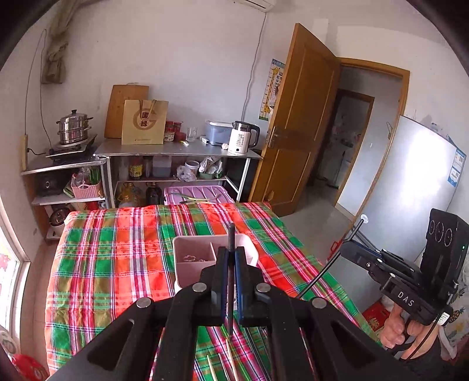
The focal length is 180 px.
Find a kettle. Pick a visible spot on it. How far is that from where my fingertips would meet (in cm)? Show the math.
Where the fingertips would meet: at (232, 252), depth ≈ 13.1 cm
Kettle: at (238, 146), depth ≈ 125.2 cm
Ahead = object depth − fingertip depth = 125.2 − 13.1 = 112.1 cm
Right of the fingertips ≈ 4.4 cm
Down from the fingertips ≈ -46.0 cm
Total distance = √(ahead² + right² + down²) = √(112.1² + 4.4² + (-46.0)²) = 121.3 cm
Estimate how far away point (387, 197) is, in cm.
73.3
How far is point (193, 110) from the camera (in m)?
1.370
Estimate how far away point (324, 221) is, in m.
2.261
